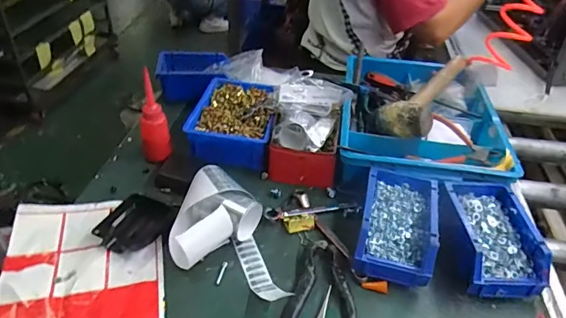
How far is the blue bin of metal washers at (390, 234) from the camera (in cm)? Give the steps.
Edges: (410, 175), (389, 282)
Physical size: about 15.6 cm
Size in pixels = sqrt((410 - 389)^2 + (282 - 175)^2) = 109 px
Focal length: about 430 px
Depth = focal length * physical size / size in pixels = 430 * 15.6 / 109 = 61.5 cm
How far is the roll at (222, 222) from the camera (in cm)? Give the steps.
Edges: (168, 247), (293, 294)
Physical size: about 18.6 cm
Size in pixels = sqrt((293 - 168)^2 + (294 - 247)^2) = 134 px
Depth = focal length * physical size / size in pixels = 430 * 18.6 / 134 = 59.7 cm
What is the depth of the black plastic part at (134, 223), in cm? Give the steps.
Edges: (108, 249), (161, 201)
Physical size: about 10.4 cm
Size in pixels = sqrt((161 - 108)^2 + (249 - 201)^2) = 72 px
Depth = focal length * physical size / size in pixels = 430 * 10.4 / 72 = 62.1 cm
